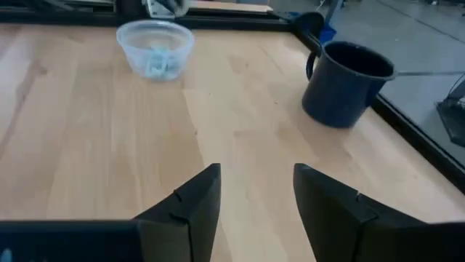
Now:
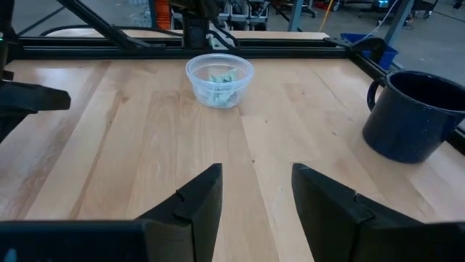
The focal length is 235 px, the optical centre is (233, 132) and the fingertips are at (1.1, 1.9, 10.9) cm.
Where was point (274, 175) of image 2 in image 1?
[218, 146]
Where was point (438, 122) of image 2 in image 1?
[363, 88]
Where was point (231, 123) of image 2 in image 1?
[172, 96]
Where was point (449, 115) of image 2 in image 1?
[372, 81]
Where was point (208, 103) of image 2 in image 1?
[145, 76]
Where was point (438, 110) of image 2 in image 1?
[364, 77]
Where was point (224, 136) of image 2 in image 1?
[164, 110]
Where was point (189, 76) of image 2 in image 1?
[122, 45]
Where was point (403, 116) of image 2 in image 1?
[336, 83]
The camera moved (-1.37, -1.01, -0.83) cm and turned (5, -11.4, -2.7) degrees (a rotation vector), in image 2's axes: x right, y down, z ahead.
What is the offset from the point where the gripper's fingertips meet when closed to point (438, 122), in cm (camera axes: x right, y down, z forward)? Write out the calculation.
In image 1: (363, 88)
Lens distortion: small
With the camera's turn undone = (363, 88) rotated by (-5, 11.4, 2.7) degrees = (432, 112)
Shift in y = 112 - 122 = -10 px
Pixels from centre = 112 - 132 = -20 px
Depth = (focal length * move down - pixels from centre * move ahead) / shift = (235 * (-1.01) - (-20) * (-0.83)) / (-10) = (-237.35 - 16.6) / (-10) = -253.95 / (-10) = 25.4 cm
Right of the camera: about 22.4 cm
Down from the camera: about -1.0 cm
Offset = (right, down, depth) - fingertips = (22.4, -1.0, 25.4) - (1.1, 1.9, 10.9) = (21.3, -2.9, 14.5) cm
Between the fingers? no
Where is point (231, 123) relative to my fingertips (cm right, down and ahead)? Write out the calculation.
In image 1: (172, 96)
Lens distortion: small
With the camera's turn undone = (172, 96) rotated by (-5, 11.4, 2.7) degrees = (222, 116)
Shift in x = 222 - 231 = -9 px, too small to triangulate
Depth by eye: about 34.5 cm
Right of the camera = (x - centre x) * depth / focal length = (231 - 233) * 34.5 / 235 = -0.3 cm
Down from the camera = (y - centre y) * depth / focal length = (123 - 132) * 34.5 / 235 = -1.3 cm
Offset = (right, down, depth) - fingertips = (-0.3, -1.3, 34.5) - (1.1, 1.9, 10.9) = (-1.4, -3.2, 23.6) cm
Between the fingers? no
